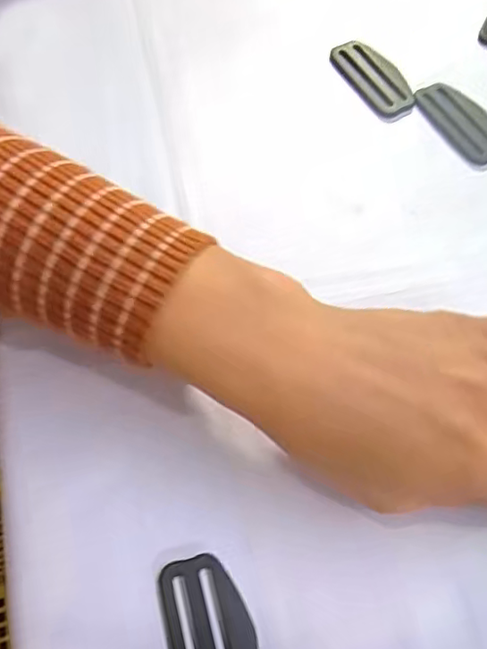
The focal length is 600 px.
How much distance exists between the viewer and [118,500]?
0.23 metres

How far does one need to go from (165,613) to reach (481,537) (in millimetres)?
121

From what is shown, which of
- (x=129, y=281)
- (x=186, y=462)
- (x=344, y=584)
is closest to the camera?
(x=129, y=281)

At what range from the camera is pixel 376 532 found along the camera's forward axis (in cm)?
22.5

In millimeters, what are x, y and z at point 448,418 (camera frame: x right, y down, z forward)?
(63, 29, 183)

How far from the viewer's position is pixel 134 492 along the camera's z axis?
0.764ft

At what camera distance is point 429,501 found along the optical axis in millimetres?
194

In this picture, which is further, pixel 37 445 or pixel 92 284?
pixel 37 445

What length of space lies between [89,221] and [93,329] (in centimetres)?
3.6

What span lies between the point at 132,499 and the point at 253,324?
9.0cm

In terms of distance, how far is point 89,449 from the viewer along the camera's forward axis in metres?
0.24

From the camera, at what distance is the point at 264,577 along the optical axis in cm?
21.9

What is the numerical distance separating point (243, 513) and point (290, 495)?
2.0 cm

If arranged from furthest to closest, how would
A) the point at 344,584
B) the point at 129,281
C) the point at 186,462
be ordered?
the point at 186,462, the point at 344,584, the point at 129,281

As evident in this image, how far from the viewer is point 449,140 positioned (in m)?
0.33

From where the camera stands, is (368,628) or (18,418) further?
(18,418)

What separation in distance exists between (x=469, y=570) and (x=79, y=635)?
0.14 m

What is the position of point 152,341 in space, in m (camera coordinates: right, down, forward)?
(-0.029, 0.006, 0.195)

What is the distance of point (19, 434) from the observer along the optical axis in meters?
0.24

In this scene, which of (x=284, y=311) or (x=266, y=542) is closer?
(x=284, y=311)

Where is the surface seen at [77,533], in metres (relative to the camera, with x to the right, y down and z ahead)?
(-0.062, 0.078, 0.224)

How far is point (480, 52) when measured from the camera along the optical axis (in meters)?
0.37

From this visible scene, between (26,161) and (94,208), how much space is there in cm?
3.1
